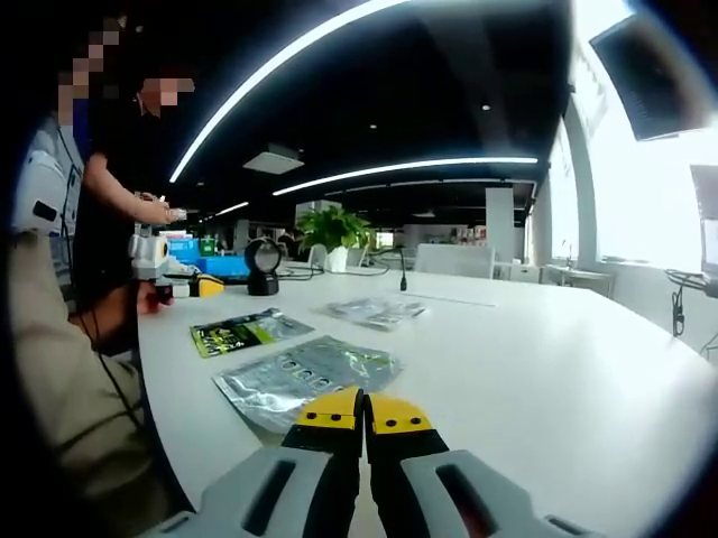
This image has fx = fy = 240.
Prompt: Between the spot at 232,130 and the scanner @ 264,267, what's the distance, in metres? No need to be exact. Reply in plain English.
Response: Estimated: 3.7 meters.

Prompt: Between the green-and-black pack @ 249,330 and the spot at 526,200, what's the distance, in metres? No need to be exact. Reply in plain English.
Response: Estimated: 6.4 meters.

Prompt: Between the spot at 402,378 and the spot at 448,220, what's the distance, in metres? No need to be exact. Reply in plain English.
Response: Estimated: 5.5 meters.

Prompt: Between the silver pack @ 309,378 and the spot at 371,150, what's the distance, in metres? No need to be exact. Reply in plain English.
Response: Estimated: 4.2 meters.

